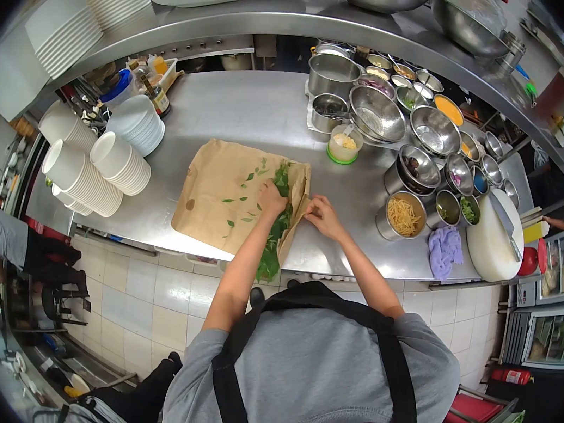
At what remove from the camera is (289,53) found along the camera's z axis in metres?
1.24

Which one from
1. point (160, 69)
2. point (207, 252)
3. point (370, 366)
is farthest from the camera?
point (160, 69)

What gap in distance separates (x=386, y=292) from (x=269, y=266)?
0.29 meters

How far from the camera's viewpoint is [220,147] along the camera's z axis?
0.67m

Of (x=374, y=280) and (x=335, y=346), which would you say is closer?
(x=335, y=346)

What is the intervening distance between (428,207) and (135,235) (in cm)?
95.5

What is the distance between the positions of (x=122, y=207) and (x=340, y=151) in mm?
793

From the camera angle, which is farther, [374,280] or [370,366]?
[374,280]

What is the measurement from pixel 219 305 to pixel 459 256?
77.4 cm

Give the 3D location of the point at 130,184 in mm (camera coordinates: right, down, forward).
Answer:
(-498, -90, 584)

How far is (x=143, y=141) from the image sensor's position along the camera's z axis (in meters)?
0.60

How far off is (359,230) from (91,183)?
883mm

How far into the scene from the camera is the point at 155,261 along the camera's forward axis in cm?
146.2

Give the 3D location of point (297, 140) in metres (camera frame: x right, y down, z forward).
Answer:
(0.051, -0.237, 0.700)

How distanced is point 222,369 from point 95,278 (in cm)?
215.4

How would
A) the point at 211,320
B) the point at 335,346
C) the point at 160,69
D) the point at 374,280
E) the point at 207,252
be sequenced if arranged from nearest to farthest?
the point at 335,346, the point at 211,320, the point at 374,280, the point at 207,252, the point at 160,69

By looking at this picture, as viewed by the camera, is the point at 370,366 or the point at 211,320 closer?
the point at 370,366

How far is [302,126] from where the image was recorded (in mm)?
714

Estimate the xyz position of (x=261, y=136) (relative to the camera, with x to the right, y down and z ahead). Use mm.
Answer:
(-70, -257, 713)

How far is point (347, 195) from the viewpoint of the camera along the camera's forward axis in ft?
2.21

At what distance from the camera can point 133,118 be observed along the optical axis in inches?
21.42

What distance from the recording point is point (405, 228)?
21.89 inches

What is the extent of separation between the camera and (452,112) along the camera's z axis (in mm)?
655
